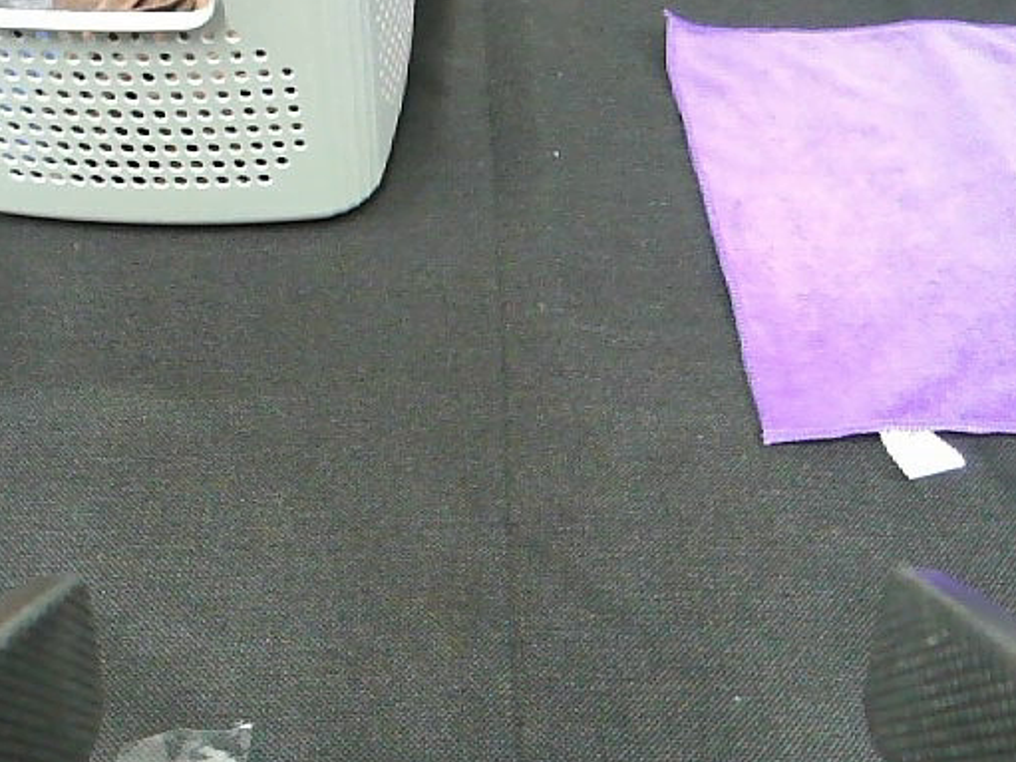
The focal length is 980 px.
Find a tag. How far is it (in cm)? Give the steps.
Pixel: (923, 454)
Endpoints: (889, 454), (961, 454)
Size in pixels = 961 - 889 = 72 px
Actual size ≈ 2.9 cm
Distance from the camera = focal length * actual size / size in pixels = 980 * 2.9 / 72 = 39.5 cm
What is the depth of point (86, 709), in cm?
11.6
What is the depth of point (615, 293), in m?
0.459
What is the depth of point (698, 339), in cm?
44.1
